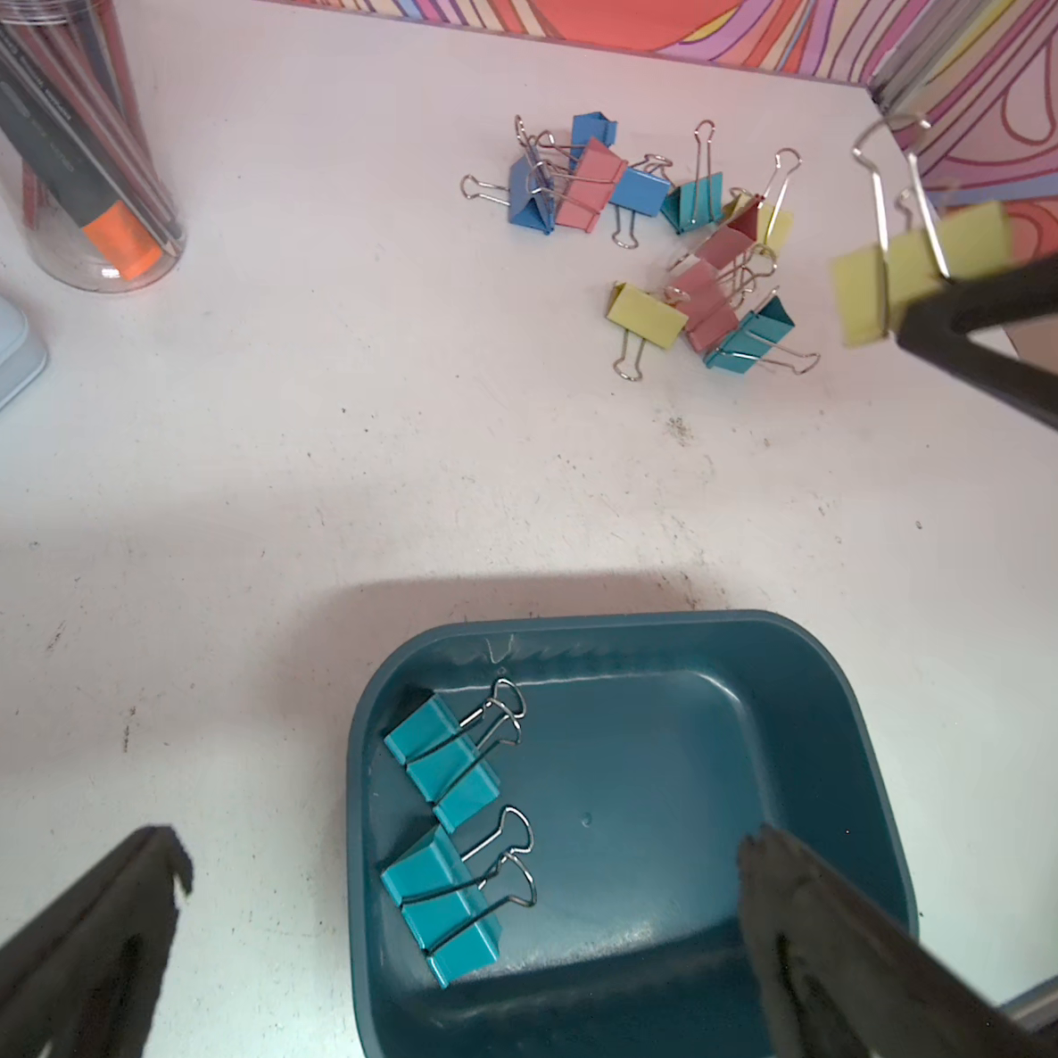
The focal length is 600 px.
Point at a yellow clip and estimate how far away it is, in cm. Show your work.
Location: (639, 309)
Edge pixels: (611, 296), (679, 334)
Apparent size = √((679 - 611)² + (334 - 296)²) = 78 px
Actual size ≈ 5.5 cm
Distance = focal length · actual size / apparent size = 600 · 5.5 / 78 = 42.3 cm
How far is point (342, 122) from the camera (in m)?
0.435
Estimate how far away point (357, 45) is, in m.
0.469
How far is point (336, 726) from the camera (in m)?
0.288
